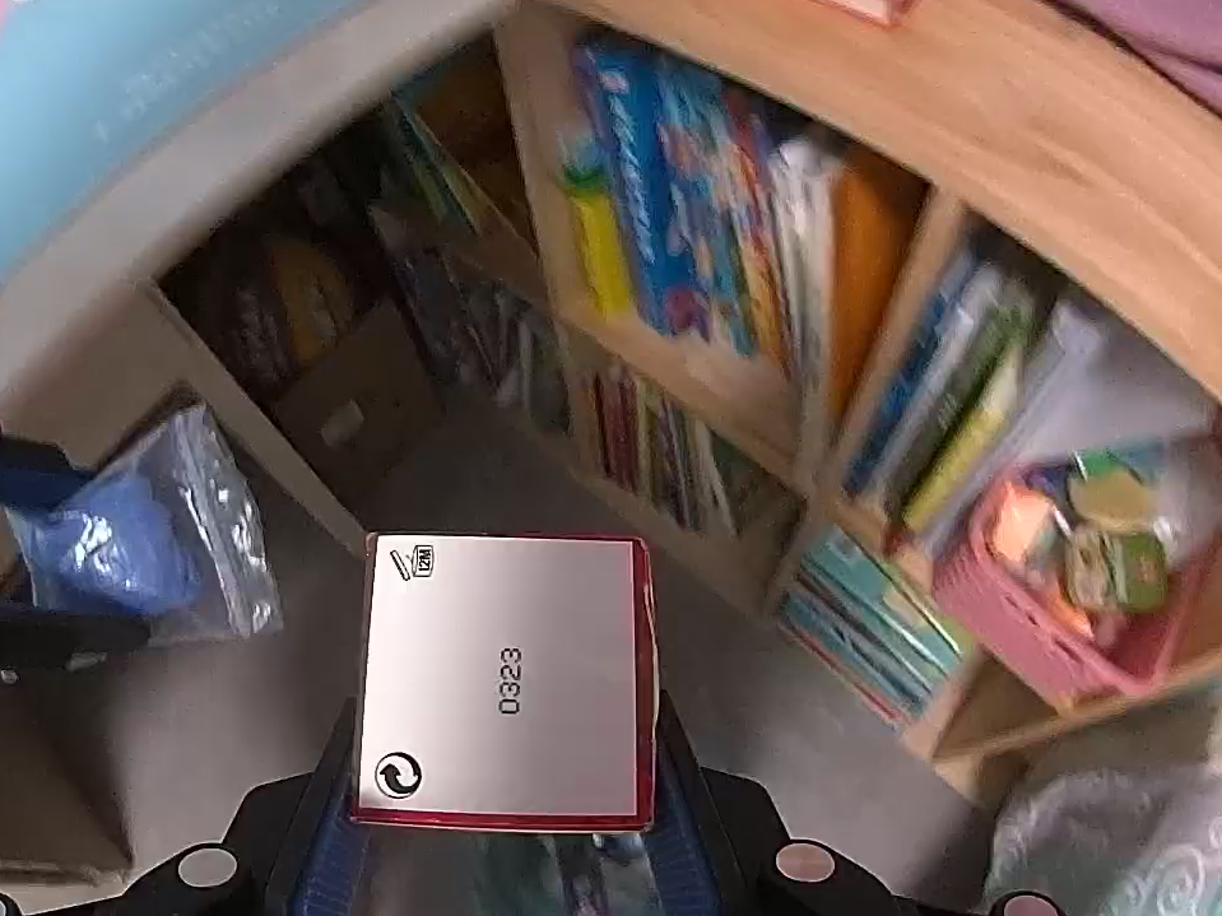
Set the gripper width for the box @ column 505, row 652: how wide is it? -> ~3.8 cm.
